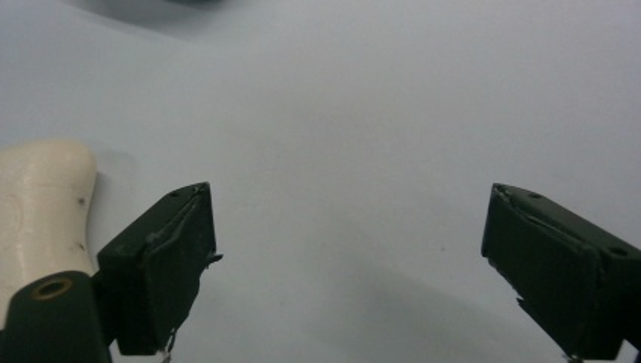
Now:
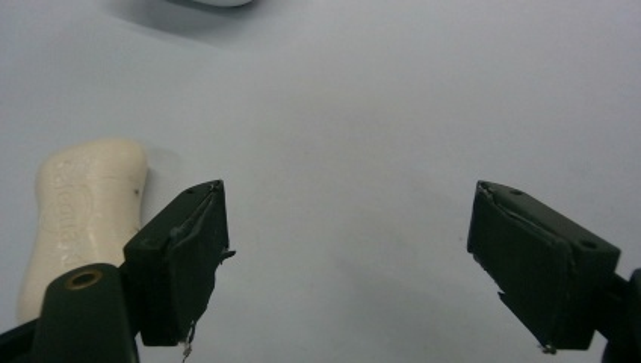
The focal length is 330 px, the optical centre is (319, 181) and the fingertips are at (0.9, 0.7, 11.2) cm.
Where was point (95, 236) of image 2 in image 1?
[24, 255]
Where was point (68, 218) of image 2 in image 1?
out of view
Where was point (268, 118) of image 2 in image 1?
[237, 118]
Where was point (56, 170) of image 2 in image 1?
out of view
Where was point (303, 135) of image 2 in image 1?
[276, 136]
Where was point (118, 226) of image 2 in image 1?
[55, 242]
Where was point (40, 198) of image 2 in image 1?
out of view
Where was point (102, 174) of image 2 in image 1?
[37, 182]
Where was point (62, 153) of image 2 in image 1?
out of view
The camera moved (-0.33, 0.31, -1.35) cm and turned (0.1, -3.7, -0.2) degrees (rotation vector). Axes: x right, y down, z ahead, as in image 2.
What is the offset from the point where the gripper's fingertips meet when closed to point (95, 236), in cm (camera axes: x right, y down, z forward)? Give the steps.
Same point in image 1: (24, 255)
Lens distortion: small
Corrected for the turn = (24, 255) rotated by (-0.1, 3.7, 0.2) degrees = (60, 251)
Shift in x = 60 - 95 = -35 px
Pixels from centre = 60 - 319 = -259 px
Depth = (focal length * move right - pixels from centre * move ahead) / shift = (330 * (-0.33) - (-259) * (-1.35)) / (-35) = (-108.9 - 349.65) / (-35) = -458.55 / (-35) = 13.1 cm
Right of the camera = (x - centre x) * depth / focal length = (95 - 319) * 13.1 / 330 = -8.9 cm
Down from the camera = (y - centre y) * depth / focal length = (236 - 181) * 13.1 / 330 = 2.2 cm
From the fingertips = (right, down, depth) - fingertips = (-8.9, 2.2, 13.1) - (0.9, 0.7, 11.2) = (-9.8, 1.5, 1.9) cm
If I closed now, would that point be between the fingertips? no
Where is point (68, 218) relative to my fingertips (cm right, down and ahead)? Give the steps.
Same point in image 1: out of view, so can't triangulate
Estimated depth ≈ 13.5 cm
Right of the camera ≈ -10.4 cm
Down from the camera ≈ 1.6 cm
From the fingertips = (right, down, depth) - fingertips = (-10.4, 1.6, 13.5) - (0.9, 0.7, 11.2) = (-11.3, 0.9, 2.3) cm
If I closed now, would that point be between the fingertips? no
